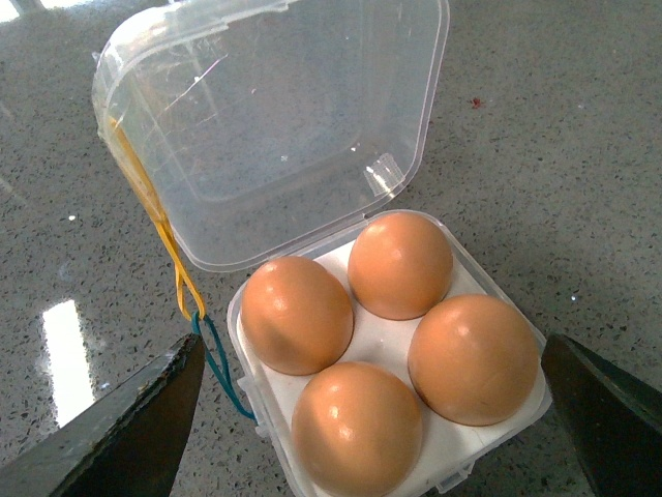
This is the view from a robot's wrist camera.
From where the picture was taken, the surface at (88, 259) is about 0.24 m away.
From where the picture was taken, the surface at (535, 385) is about 0.13 m away.
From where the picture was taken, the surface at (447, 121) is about 0.28 m away.
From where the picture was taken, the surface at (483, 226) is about 0.22 m away.
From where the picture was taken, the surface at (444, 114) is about 0.29 m away.
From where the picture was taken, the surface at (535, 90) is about 0.29 m away.
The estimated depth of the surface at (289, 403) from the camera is 0.15 m.
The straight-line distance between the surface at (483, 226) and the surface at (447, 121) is 0.10 m.
